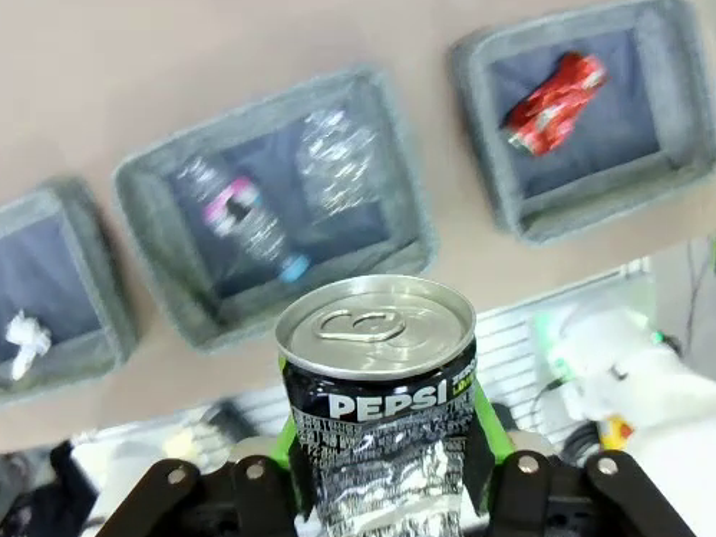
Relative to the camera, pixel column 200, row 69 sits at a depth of 51.8 cm.
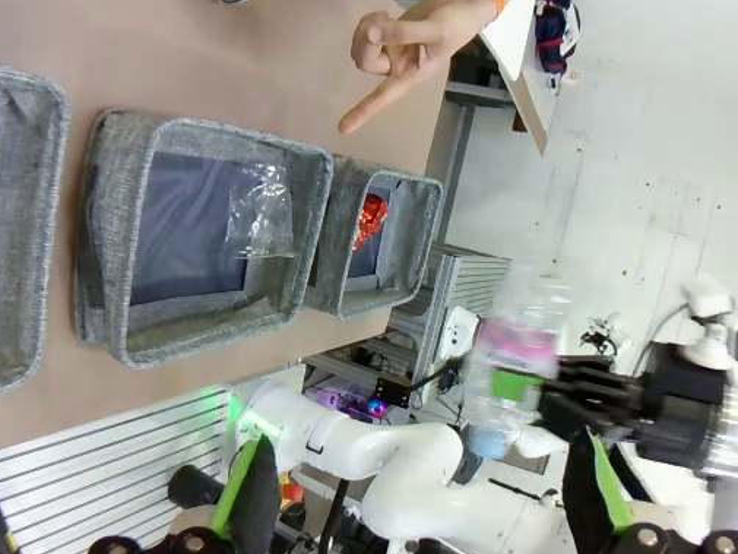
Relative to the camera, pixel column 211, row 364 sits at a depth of 65.1 cm.
